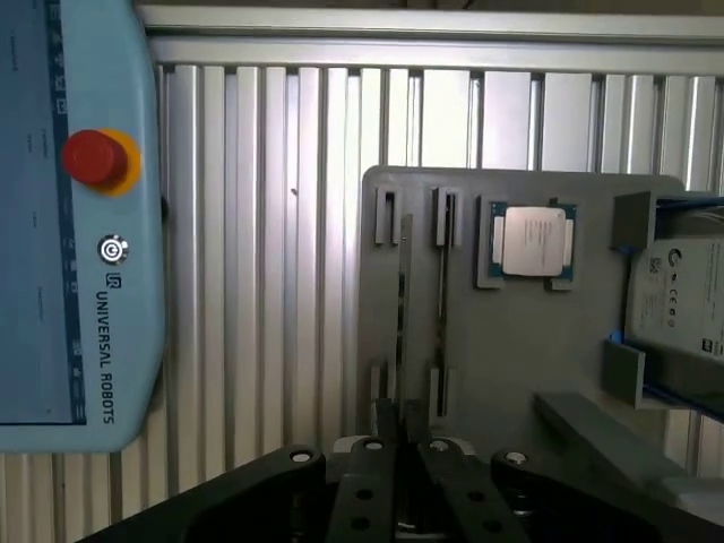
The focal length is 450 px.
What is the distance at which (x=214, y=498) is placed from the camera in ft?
0.273

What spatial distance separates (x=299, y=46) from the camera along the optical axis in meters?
0.288

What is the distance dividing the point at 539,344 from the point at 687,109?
182mm

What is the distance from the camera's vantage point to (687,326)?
0.230 metres

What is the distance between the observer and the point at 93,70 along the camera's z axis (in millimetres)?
247

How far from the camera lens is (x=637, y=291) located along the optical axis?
271 millimetres

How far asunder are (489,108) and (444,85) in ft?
0.108

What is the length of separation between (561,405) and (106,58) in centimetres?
33.3

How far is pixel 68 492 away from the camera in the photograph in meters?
0.303

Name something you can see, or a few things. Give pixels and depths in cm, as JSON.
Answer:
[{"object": "hard drive", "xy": [679, 300], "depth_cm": 23.6}, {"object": "blue teach pendant", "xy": [79, 225], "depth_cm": 25.3}, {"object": "processor chip", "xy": [532, 240], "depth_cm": 27.2}, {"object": "slotted grey holder plate", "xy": [509, 351], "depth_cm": 28.9}, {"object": "ram", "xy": [404, 304], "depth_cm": 28.7}]

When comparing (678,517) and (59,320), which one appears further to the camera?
(59,320)

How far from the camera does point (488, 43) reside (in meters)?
0.287

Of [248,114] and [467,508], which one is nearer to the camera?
[467,508]

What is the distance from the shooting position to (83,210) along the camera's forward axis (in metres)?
0.252

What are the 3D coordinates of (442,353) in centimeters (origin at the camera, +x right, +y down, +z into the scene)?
(5.2, 4.9, 28.5)

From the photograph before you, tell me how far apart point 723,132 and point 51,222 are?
425 mm

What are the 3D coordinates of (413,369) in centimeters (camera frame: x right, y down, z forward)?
(3.4, 6.0, 29.0)

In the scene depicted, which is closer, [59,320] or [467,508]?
[467,508]
